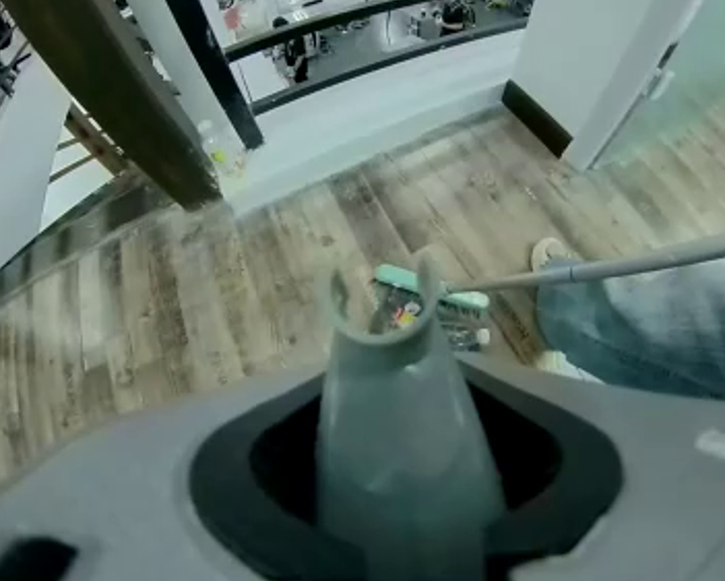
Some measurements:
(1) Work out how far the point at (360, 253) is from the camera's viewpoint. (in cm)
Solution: 79.9 centimetres
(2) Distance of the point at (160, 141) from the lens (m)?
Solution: 0.619 metres
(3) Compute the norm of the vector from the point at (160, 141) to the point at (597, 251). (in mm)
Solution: 1167 millimetres
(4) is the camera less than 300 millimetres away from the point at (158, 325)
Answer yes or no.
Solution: No
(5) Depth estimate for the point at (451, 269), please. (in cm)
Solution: 76.2 centimetres
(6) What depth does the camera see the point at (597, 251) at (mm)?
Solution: 725 millimetres
